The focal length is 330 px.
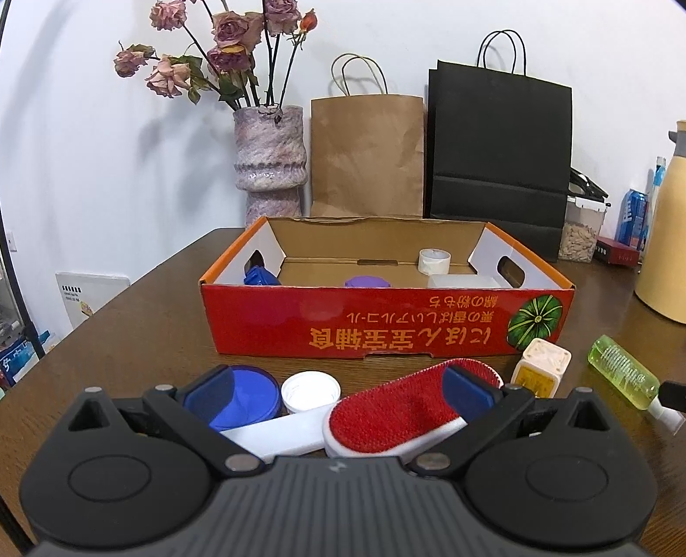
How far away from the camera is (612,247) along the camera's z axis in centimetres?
49.0

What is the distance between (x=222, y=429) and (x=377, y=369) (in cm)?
13.5

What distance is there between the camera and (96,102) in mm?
597

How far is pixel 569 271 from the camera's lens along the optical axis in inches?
18.50

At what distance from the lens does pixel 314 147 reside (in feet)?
1.891

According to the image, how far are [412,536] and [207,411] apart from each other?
0.306 ft

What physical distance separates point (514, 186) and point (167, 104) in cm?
74.7

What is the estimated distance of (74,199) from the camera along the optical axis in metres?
0.722

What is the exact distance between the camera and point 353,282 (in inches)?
14.63

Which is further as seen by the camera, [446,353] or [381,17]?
[381,17]

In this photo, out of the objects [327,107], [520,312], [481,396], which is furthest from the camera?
[327,107]

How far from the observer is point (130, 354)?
263 millimetres

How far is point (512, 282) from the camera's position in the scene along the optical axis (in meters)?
0.350

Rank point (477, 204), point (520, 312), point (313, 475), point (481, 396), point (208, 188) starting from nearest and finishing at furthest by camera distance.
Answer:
point (313, 475), point (481, 396), point (520, 312), point (477, 204), point (208, 188)

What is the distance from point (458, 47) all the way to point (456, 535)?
0.695 m

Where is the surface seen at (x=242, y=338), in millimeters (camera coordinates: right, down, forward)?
(-85, 50, 264)

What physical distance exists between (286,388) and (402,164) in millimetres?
440

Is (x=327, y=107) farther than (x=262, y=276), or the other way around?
(x=327, y=107)

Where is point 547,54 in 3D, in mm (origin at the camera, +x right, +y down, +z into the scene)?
(420, -465, 451)

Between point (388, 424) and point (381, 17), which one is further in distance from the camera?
point (381, 17)

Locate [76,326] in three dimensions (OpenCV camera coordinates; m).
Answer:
(-1.011, 0.173, 0.921)

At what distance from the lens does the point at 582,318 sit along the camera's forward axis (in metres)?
0.332

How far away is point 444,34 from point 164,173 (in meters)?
0.688
